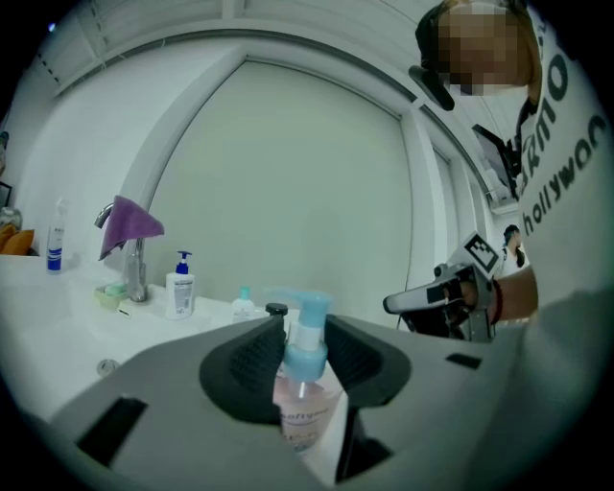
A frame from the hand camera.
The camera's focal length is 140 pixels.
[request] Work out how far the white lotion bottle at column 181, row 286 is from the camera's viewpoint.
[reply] 11.0 inches.
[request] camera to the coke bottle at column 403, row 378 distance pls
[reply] The camera can't see the coke bottle from here.
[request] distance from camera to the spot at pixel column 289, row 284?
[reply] 25.3 inches.
